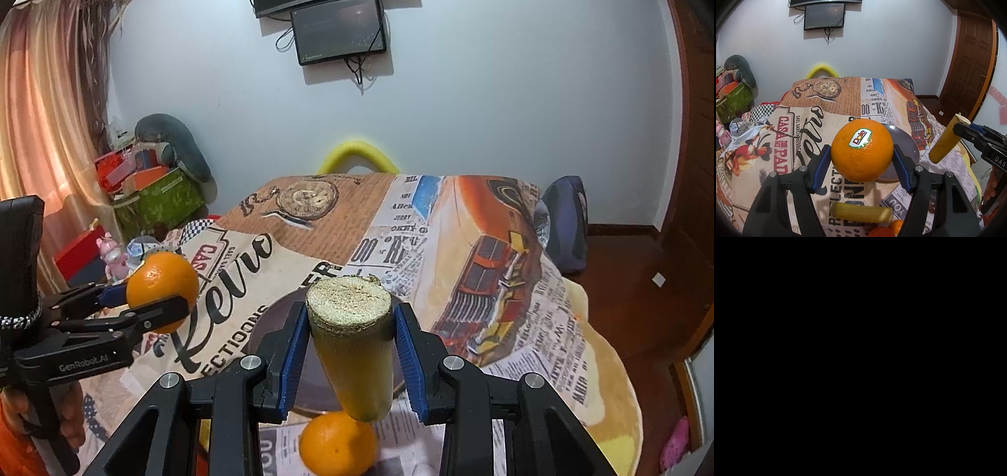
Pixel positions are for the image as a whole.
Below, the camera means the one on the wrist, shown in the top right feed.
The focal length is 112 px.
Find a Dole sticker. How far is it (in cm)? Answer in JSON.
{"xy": [859, 139], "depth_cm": 9.0}
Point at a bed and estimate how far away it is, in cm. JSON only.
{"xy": [829, 113], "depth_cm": 37.6}
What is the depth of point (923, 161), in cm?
25.5
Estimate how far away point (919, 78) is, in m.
1.539
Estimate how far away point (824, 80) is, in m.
0.497
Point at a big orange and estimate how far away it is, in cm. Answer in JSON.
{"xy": [861, 151], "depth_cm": 8.5}
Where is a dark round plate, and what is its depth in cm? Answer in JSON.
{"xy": [905, 145], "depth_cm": 29.7}
